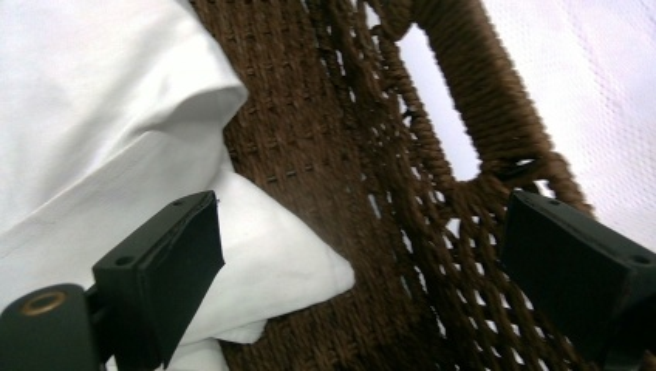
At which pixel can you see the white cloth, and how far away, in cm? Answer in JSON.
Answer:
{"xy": [99, 116], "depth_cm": 11.0}

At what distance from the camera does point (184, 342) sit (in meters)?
0.14

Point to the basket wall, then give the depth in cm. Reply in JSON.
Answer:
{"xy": [348, 116], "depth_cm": 21.8}

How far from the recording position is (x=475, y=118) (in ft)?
0.45

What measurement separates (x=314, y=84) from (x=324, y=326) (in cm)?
14.8

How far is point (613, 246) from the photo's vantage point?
66 mm

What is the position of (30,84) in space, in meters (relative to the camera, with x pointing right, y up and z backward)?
(-0.094, 0.032, -0.105)

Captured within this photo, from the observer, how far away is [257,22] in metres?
0.22

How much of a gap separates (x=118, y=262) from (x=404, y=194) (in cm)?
14.5

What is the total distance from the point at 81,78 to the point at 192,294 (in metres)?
0.08

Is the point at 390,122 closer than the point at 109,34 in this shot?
No

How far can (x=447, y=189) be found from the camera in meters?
0.16

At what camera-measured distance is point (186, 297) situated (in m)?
0.07

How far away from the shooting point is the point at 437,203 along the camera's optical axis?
164 mm

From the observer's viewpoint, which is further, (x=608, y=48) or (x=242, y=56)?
(x=608, y=48)

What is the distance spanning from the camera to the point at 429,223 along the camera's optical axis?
0.17m

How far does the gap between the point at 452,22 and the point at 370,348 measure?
16.7 cm

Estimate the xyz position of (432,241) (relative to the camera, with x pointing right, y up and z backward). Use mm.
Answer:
(53, -29, -171)

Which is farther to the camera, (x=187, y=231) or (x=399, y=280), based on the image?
(x=399, y=280)
